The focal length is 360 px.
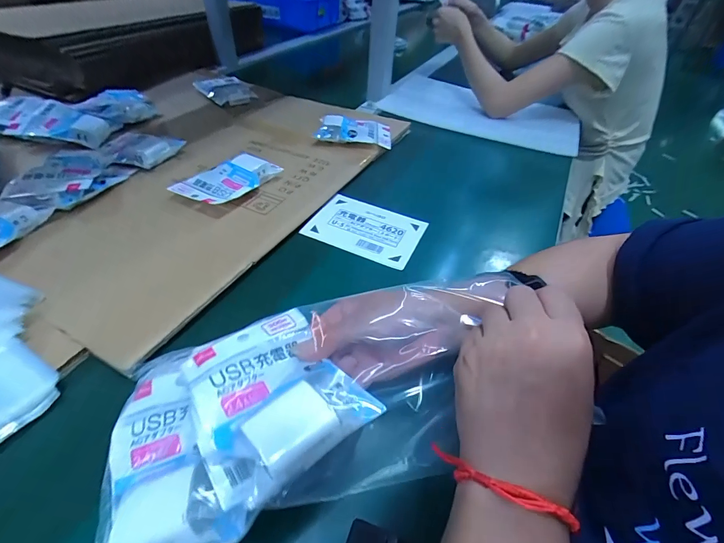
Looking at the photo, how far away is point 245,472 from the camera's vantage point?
212mm

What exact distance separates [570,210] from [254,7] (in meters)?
1.089

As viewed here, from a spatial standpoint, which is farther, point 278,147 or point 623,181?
point 623,181

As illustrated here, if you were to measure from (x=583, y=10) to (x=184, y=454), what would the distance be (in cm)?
101.5

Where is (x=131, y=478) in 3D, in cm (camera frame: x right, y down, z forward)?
(-15.2, 13.6, 23.5)

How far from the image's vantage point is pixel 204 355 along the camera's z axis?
26.0 cm

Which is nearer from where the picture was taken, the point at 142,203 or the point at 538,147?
the point at 142,203

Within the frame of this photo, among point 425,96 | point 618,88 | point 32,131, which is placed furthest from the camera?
point 425,96

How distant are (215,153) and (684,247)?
2.074ft

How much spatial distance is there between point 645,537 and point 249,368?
248 mm

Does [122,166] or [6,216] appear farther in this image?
[122,166]

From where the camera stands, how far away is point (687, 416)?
201 millimetres

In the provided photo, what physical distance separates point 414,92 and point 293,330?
729 millimetres

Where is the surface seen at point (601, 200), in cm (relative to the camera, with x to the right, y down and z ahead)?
(59.2, -17.6, 88.4)

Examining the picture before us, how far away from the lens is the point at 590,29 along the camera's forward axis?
0.640 m

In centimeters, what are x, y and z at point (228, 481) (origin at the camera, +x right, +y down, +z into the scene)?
(-7.7, 12.1, 20.5)

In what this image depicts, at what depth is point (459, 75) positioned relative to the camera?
0.902 metres

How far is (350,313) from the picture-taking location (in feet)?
0.944

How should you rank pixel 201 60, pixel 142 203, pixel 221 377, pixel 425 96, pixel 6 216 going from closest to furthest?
pixel 221 377 → pixel 6 216 → pixel 142 203 → pixel 425 96 → pixel 201 60

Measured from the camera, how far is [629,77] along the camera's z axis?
2.202 feet

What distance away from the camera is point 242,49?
1.034 meters

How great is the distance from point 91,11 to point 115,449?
119.3 centimetres

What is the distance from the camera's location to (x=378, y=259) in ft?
1.482
